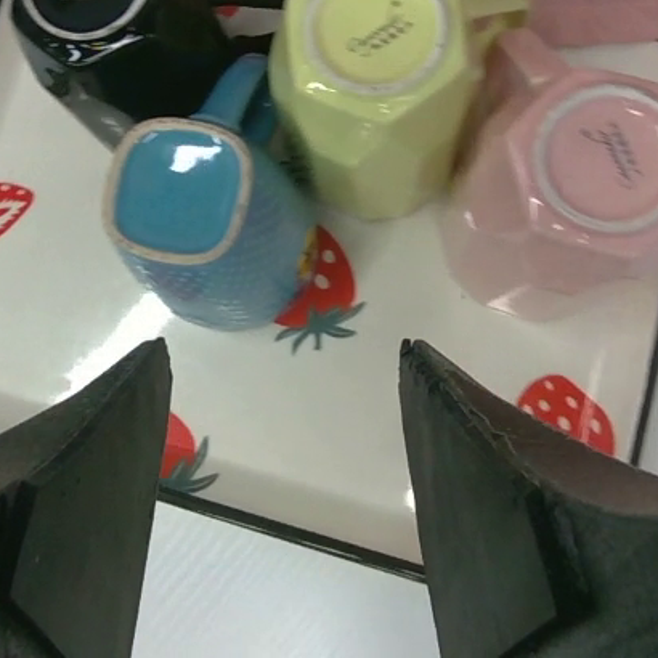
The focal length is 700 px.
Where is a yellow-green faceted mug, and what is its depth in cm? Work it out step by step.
Position in the image: (385, 36)
Edge pixels: (282, 28), (467, 116)
Apparent span = √((467 - 282)² + (116 - 28)²) = 205 px
True span ≈ 7.1 cm
Depth = focal length × true span / apparent span = 700 × 7.1 / 205 = 24.2 cm
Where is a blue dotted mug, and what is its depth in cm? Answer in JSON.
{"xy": [211, 225], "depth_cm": 23.1}
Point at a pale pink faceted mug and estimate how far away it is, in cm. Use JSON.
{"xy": [584, 169], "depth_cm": 21.3}
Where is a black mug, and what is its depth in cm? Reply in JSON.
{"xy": [130, 48], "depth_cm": 23.8}
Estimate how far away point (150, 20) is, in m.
0.24
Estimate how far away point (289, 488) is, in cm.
31.6
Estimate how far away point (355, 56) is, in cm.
22.7
